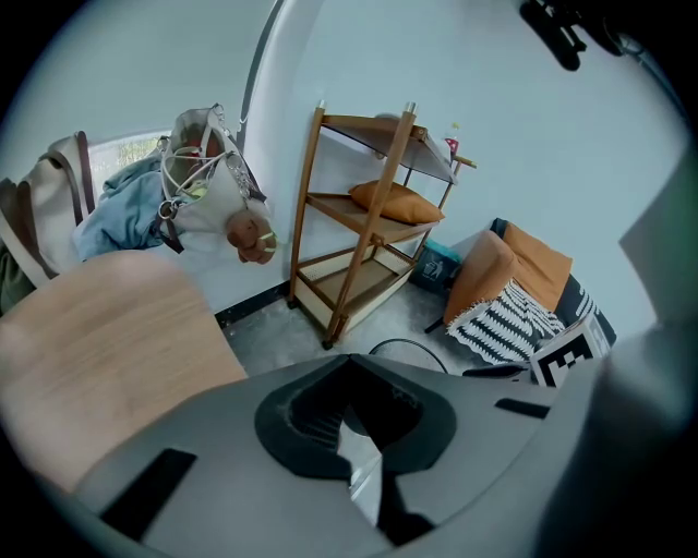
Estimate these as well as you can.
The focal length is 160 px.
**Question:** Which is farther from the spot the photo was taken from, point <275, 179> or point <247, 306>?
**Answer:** Looks like point <247, 306>.

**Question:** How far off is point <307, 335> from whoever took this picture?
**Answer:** Estimated at 0.635m.

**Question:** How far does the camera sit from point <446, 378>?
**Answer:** Estimated at 0.065m.

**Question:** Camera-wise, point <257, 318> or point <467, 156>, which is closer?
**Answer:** It's point <257, 318>.

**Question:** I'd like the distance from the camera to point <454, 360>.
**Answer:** It's about 0.771m away.

